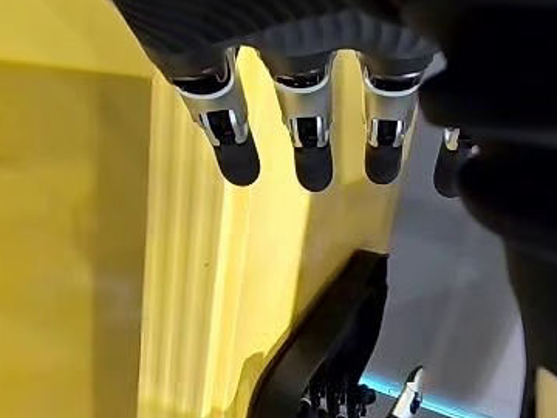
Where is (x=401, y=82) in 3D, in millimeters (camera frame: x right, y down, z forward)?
(36, -36, 146)

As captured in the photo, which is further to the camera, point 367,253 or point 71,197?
point 71,197

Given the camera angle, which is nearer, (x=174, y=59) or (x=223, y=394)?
(x=174, y=59)

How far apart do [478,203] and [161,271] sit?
0.198 m

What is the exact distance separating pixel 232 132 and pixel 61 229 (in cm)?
42.3

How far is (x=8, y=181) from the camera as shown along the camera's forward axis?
468mm

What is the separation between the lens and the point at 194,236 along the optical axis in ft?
0.743

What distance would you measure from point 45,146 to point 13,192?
5.2 cm

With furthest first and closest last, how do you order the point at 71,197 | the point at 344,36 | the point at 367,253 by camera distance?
1. the point at 71,197
2. the point at 367,253
3. the point at 344,36

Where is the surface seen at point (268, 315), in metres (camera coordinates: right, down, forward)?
(-0.007, 0.068, 0.305)

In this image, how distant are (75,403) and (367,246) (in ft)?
1.316

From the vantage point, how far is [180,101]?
214 mm

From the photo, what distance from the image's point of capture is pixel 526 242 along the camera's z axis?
54 mm

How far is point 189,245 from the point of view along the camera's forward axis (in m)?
0.228

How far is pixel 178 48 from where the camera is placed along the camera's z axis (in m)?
0.104

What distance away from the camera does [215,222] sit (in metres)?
0.221

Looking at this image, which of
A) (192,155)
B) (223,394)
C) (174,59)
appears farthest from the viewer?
(223,394)

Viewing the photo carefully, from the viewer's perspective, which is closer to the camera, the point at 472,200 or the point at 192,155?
the point at 472,200

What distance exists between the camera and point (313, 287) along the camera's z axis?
0.379 metres

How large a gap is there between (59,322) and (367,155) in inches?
18.65

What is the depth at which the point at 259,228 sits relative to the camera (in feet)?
0.864

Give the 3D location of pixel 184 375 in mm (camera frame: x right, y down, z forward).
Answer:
(-49, 87, 250)
